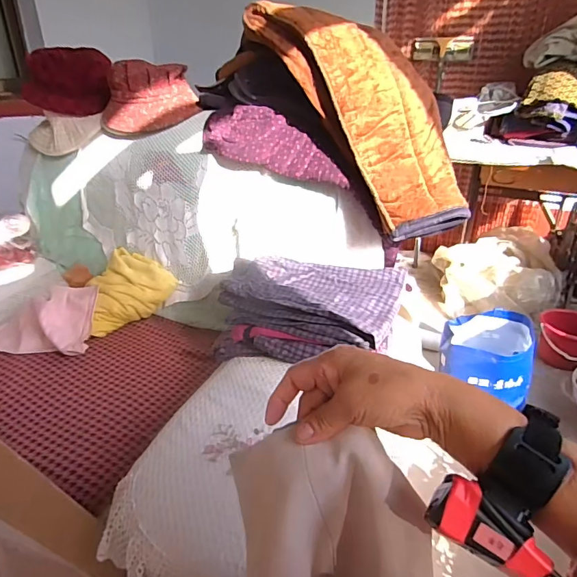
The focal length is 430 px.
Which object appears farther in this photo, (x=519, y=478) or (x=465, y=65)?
(x=465, y=65)

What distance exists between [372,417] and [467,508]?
78 millimetres

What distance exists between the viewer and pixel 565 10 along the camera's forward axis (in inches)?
83.81

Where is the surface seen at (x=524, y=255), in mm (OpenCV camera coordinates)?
(1220, -170, 2193)

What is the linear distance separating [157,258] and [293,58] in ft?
1.879

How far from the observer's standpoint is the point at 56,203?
3.855ft

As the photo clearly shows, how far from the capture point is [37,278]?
1214 mm

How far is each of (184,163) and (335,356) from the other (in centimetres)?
78.5

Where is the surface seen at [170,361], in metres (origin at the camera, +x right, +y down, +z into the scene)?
(-0.263, 0.162, 0.954)

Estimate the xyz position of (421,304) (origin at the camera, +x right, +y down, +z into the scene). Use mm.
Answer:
(674, 79, 2153)

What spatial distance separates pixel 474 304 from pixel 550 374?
0.475m

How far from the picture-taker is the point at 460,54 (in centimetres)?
231.2

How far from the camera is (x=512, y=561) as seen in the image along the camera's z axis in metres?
0.256

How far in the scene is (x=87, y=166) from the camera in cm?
112.3

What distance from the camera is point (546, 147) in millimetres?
1806

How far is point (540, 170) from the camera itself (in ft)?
6.038

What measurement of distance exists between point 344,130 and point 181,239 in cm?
48.5

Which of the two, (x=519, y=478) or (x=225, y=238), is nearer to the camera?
(x=519, y=478)

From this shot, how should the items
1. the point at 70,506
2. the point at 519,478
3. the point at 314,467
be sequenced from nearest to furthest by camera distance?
the point at 519,478, the point at 314,467, the point at 70,506

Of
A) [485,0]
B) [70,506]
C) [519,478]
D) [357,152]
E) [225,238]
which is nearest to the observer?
[519,478]

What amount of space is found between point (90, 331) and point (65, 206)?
39.7 cm

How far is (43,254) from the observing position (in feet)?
4.064

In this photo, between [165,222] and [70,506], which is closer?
[70,506]
